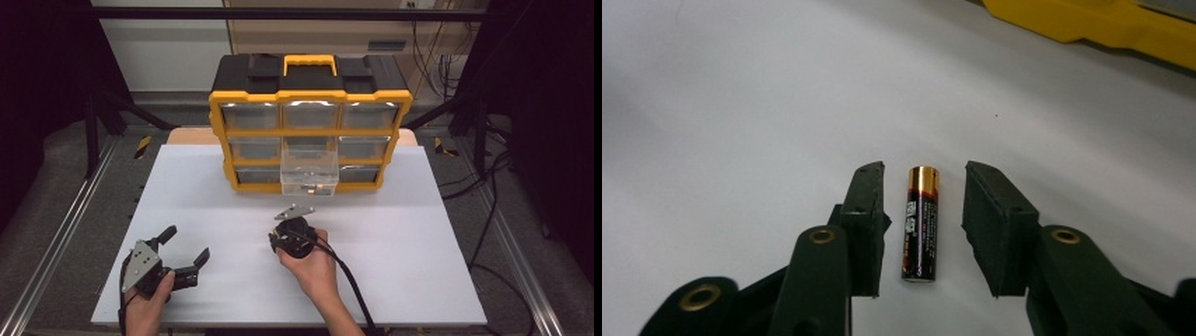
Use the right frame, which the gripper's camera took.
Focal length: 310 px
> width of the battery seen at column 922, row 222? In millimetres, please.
14
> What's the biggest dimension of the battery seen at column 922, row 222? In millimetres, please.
49
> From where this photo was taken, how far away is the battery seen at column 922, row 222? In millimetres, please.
129
